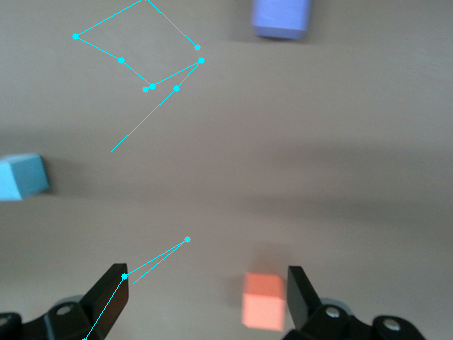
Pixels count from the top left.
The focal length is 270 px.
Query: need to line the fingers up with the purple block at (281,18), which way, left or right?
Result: right
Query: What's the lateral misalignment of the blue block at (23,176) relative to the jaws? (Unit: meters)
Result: left: 0.314 m
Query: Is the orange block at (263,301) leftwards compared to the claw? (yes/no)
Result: no
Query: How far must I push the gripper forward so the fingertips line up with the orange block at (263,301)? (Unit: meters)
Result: 0.255 m
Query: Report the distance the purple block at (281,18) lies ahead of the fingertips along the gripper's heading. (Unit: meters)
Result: 0.184 m
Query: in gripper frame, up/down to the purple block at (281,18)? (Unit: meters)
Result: up: 0.220 m
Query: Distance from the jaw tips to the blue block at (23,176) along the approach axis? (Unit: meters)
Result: 0.276 m
